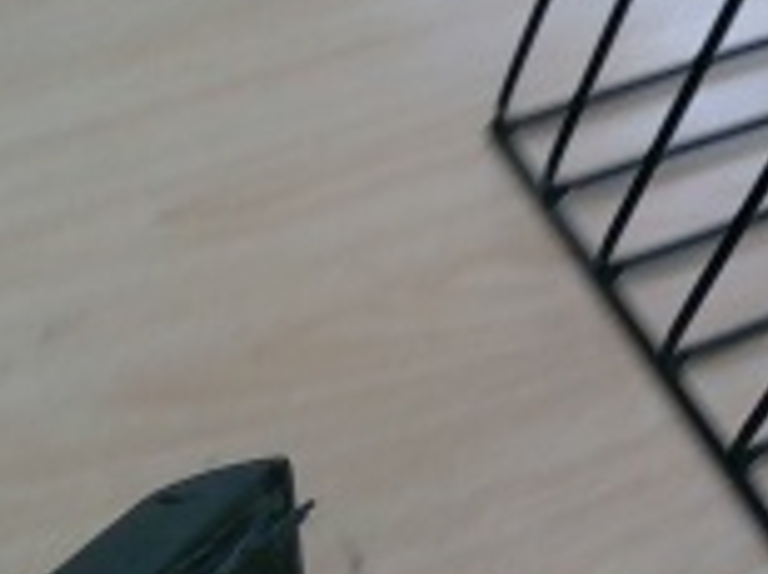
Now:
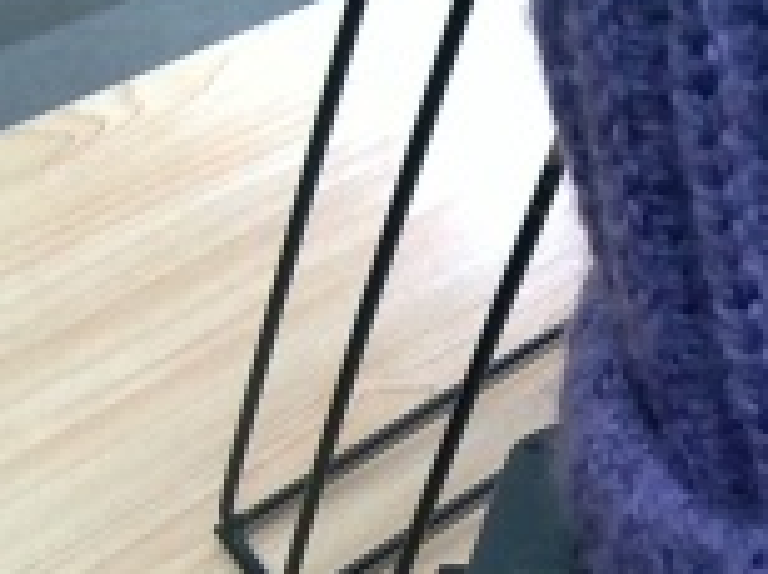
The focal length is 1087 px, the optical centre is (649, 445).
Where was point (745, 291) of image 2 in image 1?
moved
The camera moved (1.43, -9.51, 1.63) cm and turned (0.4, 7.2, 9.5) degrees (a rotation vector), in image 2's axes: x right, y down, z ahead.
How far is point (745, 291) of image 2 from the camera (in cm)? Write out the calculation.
In image 1: it moved, so can't triangulate
Depth by eye ≈ 6.4 cm
